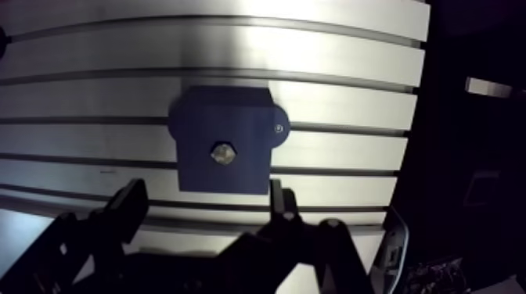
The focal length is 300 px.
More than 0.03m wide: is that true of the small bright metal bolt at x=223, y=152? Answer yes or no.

no

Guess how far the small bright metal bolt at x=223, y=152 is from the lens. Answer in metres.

0.228

